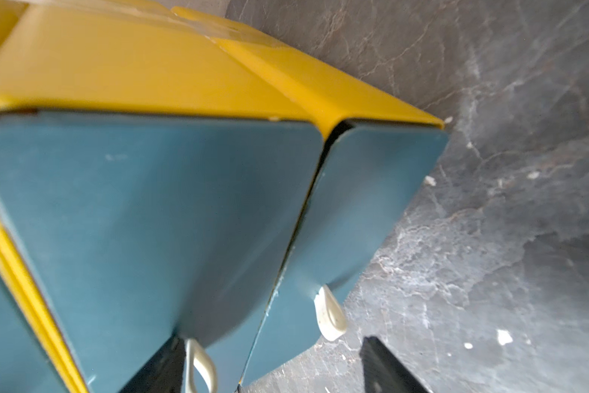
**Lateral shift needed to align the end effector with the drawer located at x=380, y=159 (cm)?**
right by 3.8 centimetres

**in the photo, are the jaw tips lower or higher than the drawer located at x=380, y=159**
lower

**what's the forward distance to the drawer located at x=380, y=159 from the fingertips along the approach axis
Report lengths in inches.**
1.1 inches

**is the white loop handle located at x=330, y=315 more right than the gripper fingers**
yes

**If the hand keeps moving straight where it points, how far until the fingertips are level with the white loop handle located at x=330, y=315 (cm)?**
3.0 centimetres

